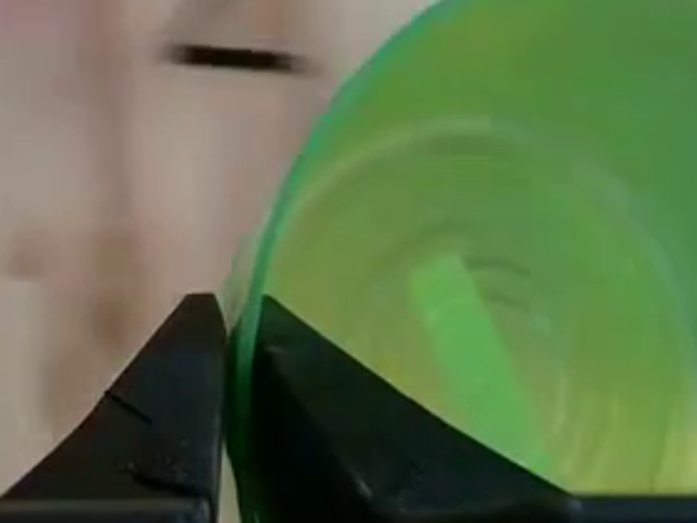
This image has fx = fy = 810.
Q: Find the distance between the spot at pixel x=70, y=175 and the spot at pixel x=240, y=342.
A) 34.4 inches B) 17.0 inches C) 11.9 inches D) 24.2 inches
A: C
Q: Find the distance between the spot at pixel x=631, y=265 and the spot at pixel x=215, y=135.
A) 10.8 inches B) 2.4 inches C) 1.1 inches D) 5.1 inches
A: A
Q: Find the distance between the spot at pixel x=128, y=46 and the spot at pixel x=337, y=434.
A) 7.8 inches B) 14.4 inches C) 26.6 inches
A: B
Q: The spot at pixel x=240, y=342 — depth?
A) 6.1 inches B) 2.2 inches C) 3.7 inches D) 1.3 inches
A: C
Q: From the camera, how far is the spot at pixel x=190, y=432?
A) 5.8 inches B) 12.5 inches C) 1.3 inches D) 2.7 inches
A: D
